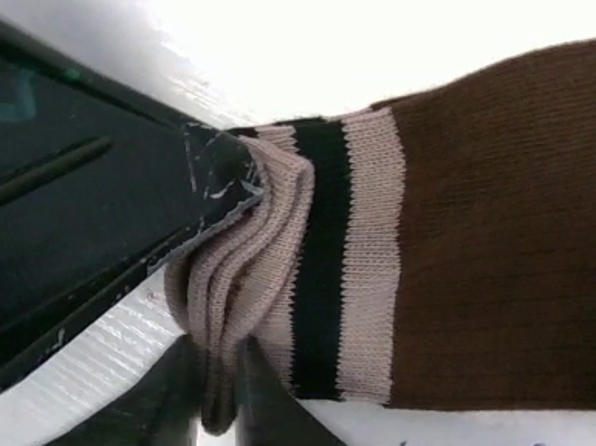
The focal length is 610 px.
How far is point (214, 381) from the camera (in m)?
0.15
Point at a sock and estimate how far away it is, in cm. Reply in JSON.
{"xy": [496, 240], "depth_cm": 12.9}
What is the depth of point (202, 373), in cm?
14.6
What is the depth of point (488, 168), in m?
0.13
